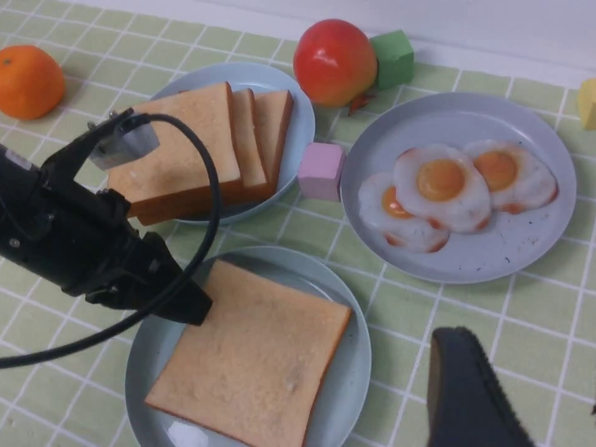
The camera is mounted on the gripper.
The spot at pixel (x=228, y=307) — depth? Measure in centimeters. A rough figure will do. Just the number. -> 44
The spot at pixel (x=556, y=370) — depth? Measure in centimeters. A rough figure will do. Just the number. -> 39
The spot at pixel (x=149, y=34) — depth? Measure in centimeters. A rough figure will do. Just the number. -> 66
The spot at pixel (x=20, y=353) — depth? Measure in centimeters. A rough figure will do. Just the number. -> 48
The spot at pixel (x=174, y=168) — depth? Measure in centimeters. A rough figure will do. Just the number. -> 48
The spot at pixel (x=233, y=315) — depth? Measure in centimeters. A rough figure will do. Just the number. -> 44
